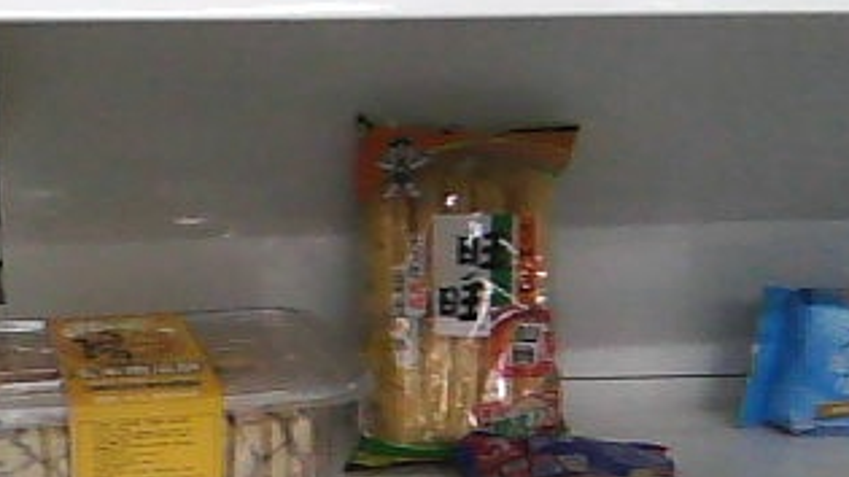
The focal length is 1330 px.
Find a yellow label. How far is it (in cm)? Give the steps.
Pixel: (149, 427)
Endpoints: (72, 440), (225, 423)
Size in pixels = sqrt((225 - 72)^2 + (440 - 423)^2) = 154 px
Real size: about 7.2 cm
Depth = focal length * real size / size in pixels = 1330 * 7.2 / 154 = 62.2 cm
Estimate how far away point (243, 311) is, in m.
0.781
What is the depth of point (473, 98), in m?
0.804
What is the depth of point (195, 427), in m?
0.626
